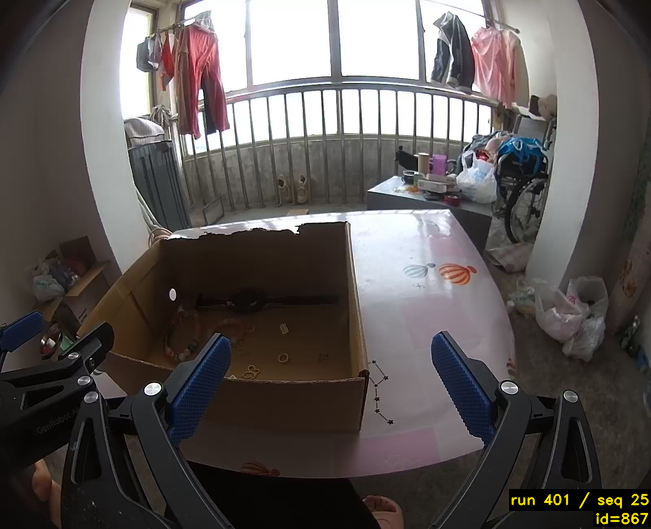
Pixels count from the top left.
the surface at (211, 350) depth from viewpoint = 0.09 m
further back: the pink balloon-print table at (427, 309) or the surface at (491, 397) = the pink balloon-print table at (427, 309)
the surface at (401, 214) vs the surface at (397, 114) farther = the surface at (397, 114)
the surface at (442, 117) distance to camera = 1.62 m
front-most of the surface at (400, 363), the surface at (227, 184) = the surface at (400, 363)
